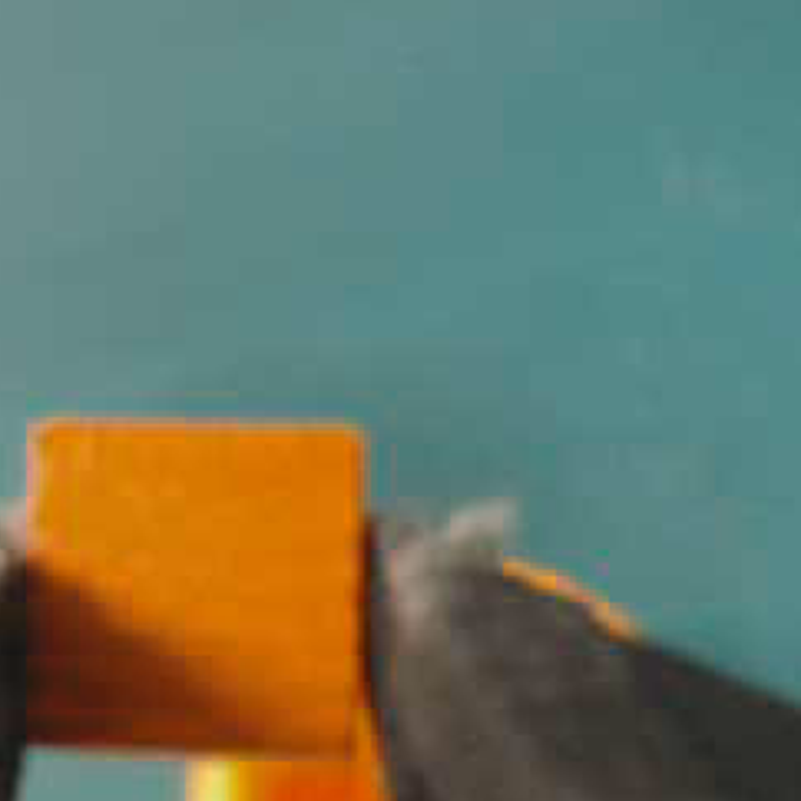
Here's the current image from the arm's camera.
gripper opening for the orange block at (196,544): 2 centimetres
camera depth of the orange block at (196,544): 14 centimetres
